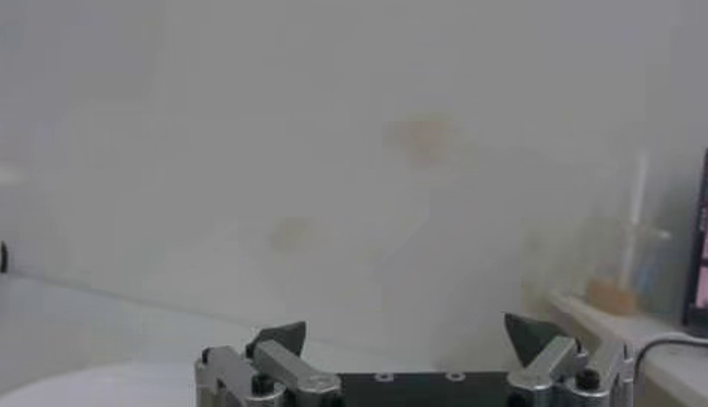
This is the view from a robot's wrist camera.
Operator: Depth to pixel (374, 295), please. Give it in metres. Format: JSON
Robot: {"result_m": 0.722}
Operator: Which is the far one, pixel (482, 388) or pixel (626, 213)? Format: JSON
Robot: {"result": "pixel (626, 213)"}
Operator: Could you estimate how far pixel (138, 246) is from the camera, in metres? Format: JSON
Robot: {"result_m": 0.712}
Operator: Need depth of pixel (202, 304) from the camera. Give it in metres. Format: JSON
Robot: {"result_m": 0.721}
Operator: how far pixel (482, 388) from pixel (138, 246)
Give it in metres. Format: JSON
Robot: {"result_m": 0.652}
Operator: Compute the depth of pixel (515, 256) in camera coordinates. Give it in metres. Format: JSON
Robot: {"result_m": 0.717}
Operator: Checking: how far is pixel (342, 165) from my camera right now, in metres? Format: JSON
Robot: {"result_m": 0.701}
